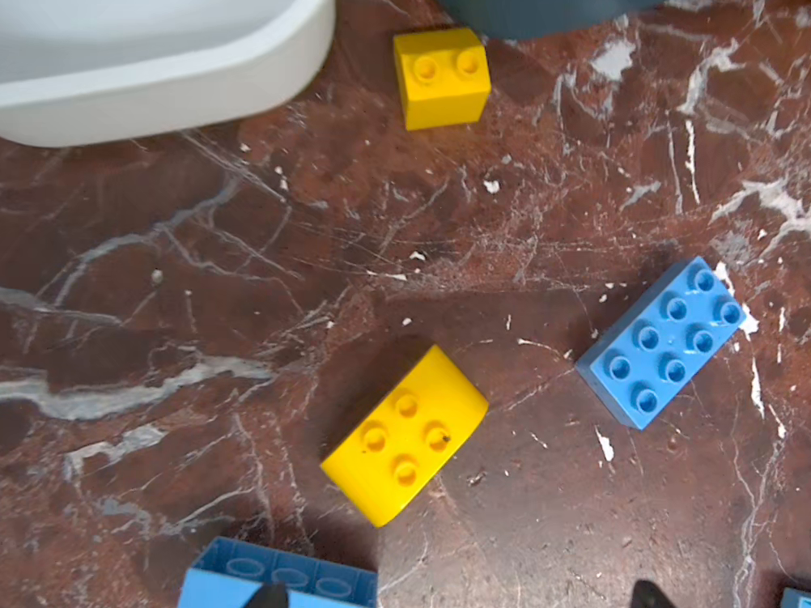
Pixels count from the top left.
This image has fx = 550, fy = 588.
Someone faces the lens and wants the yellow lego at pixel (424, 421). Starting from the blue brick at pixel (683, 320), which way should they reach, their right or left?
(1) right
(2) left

(1)

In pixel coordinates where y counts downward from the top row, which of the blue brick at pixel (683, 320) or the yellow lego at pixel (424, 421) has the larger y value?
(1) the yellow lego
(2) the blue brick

(1)

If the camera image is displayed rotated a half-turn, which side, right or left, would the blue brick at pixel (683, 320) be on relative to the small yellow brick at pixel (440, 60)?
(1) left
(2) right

(1)

